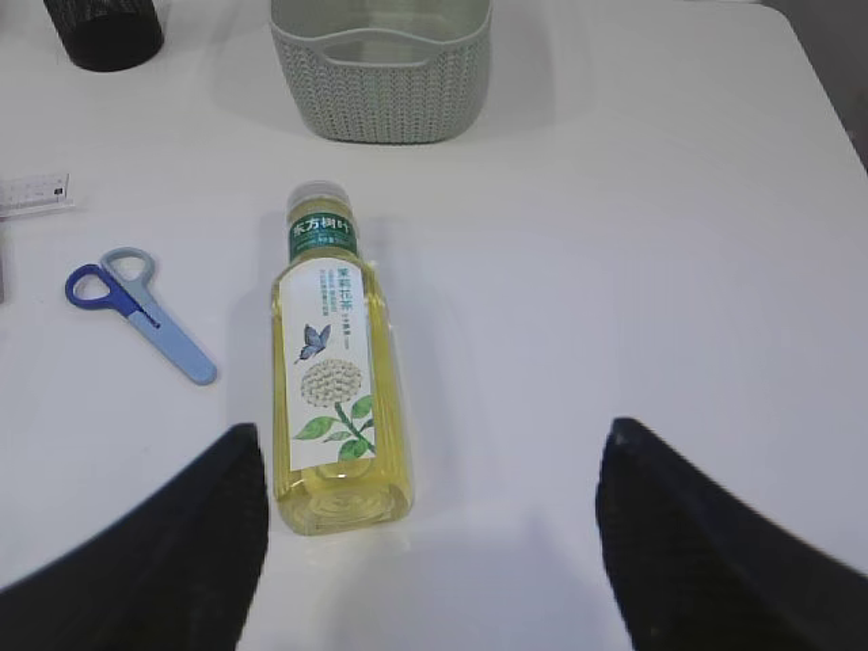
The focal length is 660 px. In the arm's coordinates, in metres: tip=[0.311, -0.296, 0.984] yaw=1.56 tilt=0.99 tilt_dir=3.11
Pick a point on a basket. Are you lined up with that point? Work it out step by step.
Basket: at (380, 63)
Where the gripper would land if it went straight down: (406, 612)
Gap right in the image ≈ -0.021 m
Gap up in the image ≈ 0.321 m
Image right, in the arm's axes = (cos(yaw), sin(yaw)) = (cos(1.56), sin(1.56)) = (0.011, 1.000)
Image up, in the arm's axes = (-sin(yaw), cos(yaw)) = (-1.000, 0.011)
Move = gap right × image right + gap up × image up = -0.021 × (0.011, 1.000) + 0.321 × (-1.000, 0.011) = (-0.321, -0.017) m
New position = tip + move = (0.311, -0.296) + (-0.321, -0.017) = (-0.010, -0.313) m
Distance to move = √((-0.321)² + (-0.017)²) = 0.321 m
Lined up (within 0.02 m)? 0.321 ≥ 0.02, so no
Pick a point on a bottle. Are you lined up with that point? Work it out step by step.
Bottle: at (335, 366)
Where the gripper would land if it went straight down: (406, 612)
Gap right in the image ≈ -0.036 m
Gap up in the image ≈ 0.100 m
Image right, in the arm's axes = (cos(yaw), sin(yaw)) = (cos(1.56), sin(1.56)) = (0.011, 1.000)
Image up, in the arm's axes = (-sin(yaw), cos(yaw)) = (-1.000, 0.011)
Move = gap right × image right + gap up × image up = -0.036 × (0.011, 1.000) + 0.100 × (-1.000, 0.011) = (-0.100, -0.035) m
New position = tip + move = (0.311, -0.296) + (-0.100, -0.035) = (0.211, -0.331) m
Distance to move = √((-0.100)² + (-0.035)²) = 0.106 m
Lined up (within 0.02 m)? 0.106 ≥ 0.02, so no
